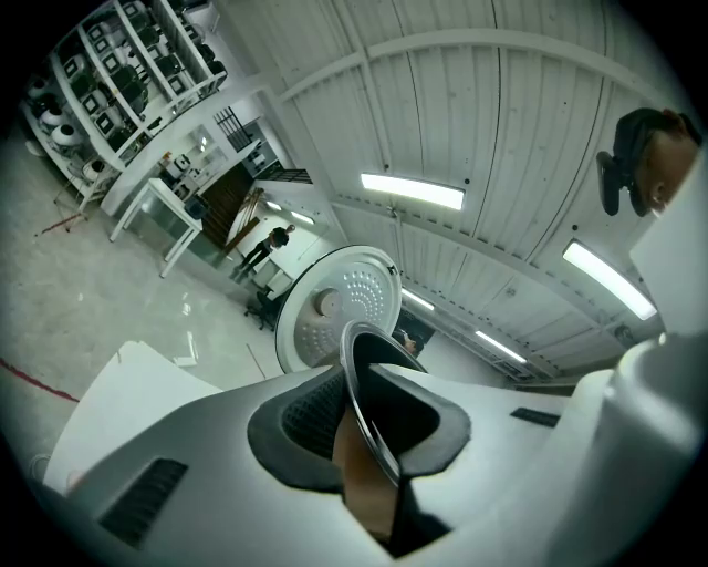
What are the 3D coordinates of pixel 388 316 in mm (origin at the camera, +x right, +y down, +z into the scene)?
(74, 71, 354)

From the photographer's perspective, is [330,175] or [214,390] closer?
[214,390]

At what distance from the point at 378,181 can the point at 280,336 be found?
1.925m

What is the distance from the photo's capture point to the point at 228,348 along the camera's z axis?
1499 millimetres

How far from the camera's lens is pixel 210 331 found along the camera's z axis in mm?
1459

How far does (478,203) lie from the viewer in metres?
1.436

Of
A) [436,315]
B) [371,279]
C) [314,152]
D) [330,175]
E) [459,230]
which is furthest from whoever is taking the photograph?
[436,315]

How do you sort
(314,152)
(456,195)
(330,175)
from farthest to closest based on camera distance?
(330,175) > (314,152) > (456,195)

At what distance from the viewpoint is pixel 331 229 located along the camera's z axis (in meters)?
4.462

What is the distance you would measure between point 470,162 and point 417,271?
245.7 cm

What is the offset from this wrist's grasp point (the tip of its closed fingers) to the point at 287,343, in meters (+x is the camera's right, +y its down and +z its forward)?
(-0.096, 0.026, 0.092)

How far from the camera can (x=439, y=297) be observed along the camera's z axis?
351.7cm

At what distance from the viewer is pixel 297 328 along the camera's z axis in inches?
8.46

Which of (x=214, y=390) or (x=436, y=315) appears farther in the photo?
(x=436, y=315)

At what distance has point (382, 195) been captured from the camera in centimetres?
237.2

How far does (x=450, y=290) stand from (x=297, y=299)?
350.8cm

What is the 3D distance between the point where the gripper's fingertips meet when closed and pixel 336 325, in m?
0.162

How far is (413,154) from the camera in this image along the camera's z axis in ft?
4.938

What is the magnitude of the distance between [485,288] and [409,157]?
224.3 cm

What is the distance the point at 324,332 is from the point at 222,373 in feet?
5.276

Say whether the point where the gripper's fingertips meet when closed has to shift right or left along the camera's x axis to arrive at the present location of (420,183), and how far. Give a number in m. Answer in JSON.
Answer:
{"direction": "right", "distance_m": 0.602}

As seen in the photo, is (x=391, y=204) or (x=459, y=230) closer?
(x=459, y=230)

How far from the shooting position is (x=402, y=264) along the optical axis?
3616 mm

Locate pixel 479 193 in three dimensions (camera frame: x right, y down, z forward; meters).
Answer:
(1.270, -0.918, 1.343)

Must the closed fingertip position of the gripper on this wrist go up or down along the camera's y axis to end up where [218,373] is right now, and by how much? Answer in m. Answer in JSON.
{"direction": "down", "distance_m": 0.730}

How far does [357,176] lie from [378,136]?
841mm

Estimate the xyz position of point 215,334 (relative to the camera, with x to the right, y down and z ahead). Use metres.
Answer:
(-1.540, 0.572, 1.484)
